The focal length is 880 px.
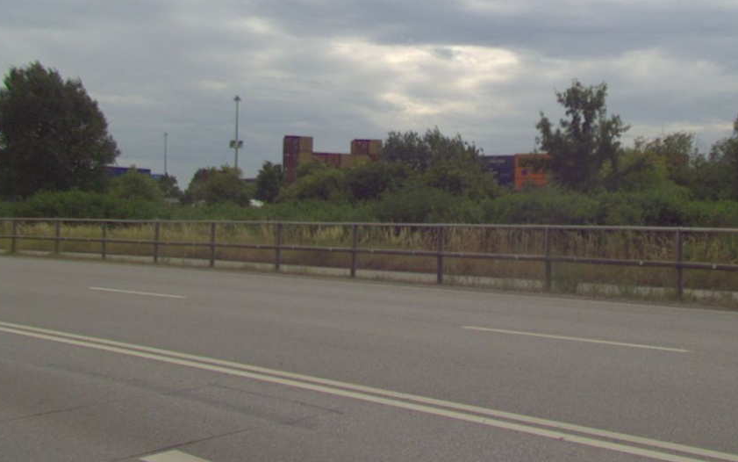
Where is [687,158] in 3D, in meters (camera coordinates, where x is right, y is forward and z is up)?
(24.95, 66.44, 5.52)

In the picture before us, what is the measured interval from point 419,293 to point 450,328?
14.5ft

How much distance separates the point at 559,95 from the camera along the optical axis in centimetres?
4346

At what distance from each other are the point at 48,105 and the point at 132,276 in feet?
176

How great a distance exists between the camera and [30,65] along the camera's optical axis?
7213 cm

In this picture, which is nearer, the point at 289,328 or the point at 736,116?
the point at 289,328

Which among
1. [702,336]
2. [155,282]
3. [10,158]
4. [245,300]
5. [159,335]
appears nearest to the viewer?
[702,336]

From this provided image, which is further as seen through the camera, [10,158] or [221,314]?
[10,158]

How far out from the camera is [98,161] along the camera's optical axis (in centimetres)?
7089

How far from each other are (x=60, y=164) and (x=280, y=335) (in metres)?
61.8

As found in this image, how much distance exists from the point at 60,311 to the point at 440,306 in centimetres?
555

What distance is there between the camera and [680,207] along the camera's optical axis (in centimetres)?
2230

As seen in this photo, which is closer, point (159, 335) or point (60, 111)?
point (159, 335)

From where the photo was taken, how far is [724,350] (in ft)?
28.8

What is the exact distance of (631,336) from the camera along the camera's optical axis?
32.0 ft

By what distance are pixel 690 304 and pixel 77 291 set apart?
10.9 m

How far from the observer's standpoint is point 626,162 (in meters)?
45.5

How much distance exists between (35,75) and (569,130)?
46.2 metres

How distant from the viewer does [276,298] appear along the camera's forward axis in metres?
14.7

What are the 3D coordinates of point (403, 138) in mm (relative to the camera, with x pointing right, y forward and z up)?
(2752, 67014, 6922)

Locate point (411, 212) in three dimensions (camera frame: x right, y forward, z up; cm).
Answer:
(152, 2956, 62)

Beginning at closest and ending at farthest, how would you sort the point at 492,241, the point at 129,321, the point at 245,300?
1. the point at 129,321
2. the point at 245,300
3. the point at 492,241

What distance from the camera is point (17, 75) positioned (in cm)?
6942
